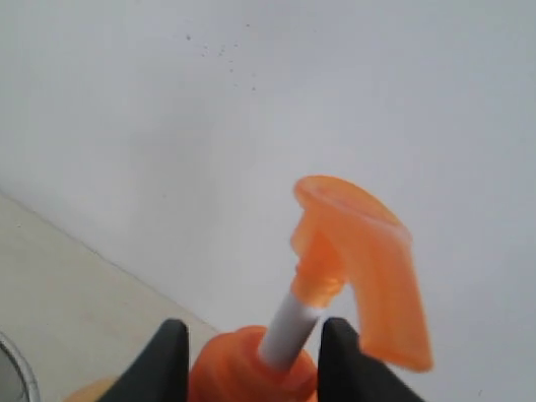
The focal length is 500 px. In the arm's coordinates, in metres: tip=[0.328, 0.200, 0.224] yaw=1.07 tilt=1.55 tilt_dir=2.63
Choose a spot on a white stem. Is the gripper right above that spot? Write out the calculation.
White stem: pixel (289, 330)
Going straight down, the gripper lands at: (253, 356)
Error right in the image ≈ 0.005 m
Error up in the image ≈ -0.001 m
Image right, in the arm's axes = (cos(yaw), sin(yaw)) = (cos(1.07), sin(1.07)) = (0.480, 0.877)
Image up, in the arm's axes = (-sin(yaw), cos(yaw)) = (-0.877, 0.480)
Move = error right × image right + error up × image up = 0.005 × (0.480, 0.877) + (-0.001) × (-0.877, 0.480) = (0.003, 0.004) m
Target = tip + move = (0.328, 0.200) + (0.003, 0.004) = (0.331, 0.204) m
Distance to move = √(0.003² + 0.004²) = 0.005 m
Lined up (within 0.02 m)? 0.005 < 0.02, so yes
